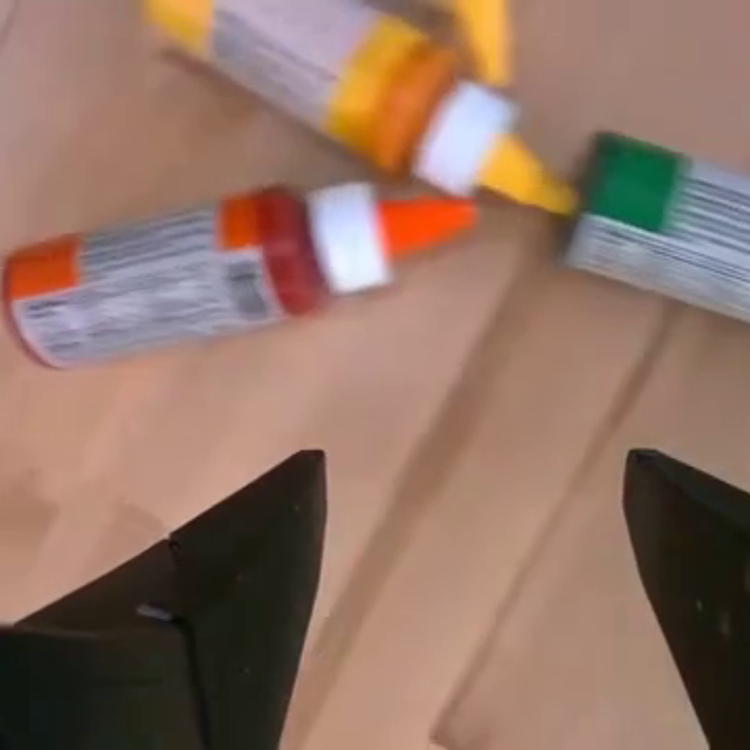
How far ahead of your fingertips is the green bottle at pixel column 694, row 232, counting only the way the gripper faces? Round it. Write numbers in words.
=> six centimetres
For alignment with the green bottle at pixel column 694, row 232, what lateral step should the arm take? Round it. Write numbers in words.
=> five centimetres to the right
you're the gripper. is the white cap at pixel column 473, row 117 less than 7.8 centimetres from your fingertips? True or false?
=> false
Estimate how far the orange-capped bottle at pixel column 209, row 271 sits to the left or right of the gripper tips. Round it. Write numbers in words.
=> six centimetres to the left
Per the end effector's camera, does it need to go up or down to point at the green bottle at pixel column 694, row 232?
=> up
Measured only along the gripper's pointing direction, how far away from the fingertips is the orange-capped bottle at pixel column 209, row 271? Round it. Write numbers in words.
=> seven centimetres
